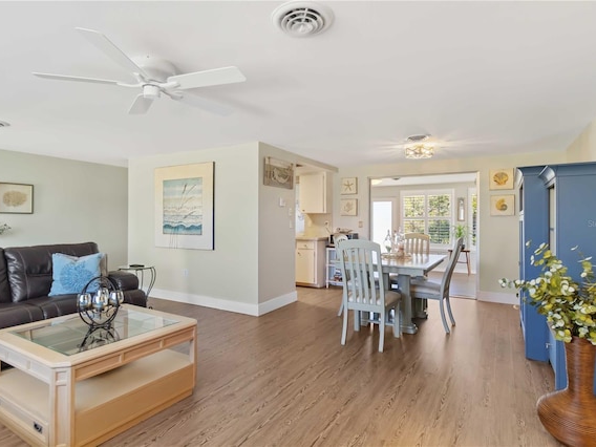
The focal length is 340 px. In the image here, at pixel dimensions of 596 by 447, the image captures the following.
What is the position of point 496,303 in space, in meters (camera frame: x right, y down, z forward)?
(2.91, 1.18, 5.12)

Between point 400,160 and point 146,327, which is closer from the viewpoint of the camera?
point 146,327

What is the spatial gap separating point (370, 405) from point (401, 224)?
726 cm

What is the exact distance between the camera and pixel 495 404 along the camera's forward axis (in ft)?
7.46

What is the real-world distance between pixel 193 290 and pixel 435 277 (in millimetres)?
5246

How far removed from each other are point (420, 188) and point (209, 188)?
19.7ft

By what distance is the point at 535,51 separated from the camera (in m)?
2.03

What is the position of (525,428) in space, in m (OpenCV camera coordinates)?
(1.30, 1.18, 2.01)

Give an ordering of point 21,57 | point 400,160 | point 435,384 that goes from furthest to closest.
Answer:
point 400,160, point 435,384, point 21,57

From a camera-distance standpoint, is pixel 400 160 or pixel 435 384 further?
pixel 400 160

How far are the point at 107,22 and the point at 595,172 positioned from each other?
2912 millimetres

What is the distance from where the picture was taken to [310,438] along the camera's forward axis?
74.8 inches

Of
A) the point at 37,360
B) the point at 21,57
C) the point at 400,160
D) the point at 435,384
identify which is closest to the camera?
the point at 37,360

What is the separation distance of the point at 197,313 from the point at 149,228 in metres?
1.75

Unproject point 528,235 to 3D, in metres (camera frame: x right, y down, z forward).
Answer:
(1.93, 0.10, 2.94)

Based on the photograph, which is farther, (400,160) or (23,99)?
(400,160)

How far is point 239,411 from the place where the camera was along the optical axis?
2.15 meters

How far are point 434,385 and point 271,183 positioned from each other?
2.95m

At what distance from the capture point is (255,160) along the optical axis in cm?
430

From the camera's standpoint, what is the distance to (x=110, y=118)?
3336mm

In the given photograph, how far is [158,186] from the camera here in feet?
16.9

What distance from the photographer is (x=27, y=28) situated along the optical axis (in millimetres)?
1769

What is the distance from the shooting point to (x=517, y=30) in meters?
1.81
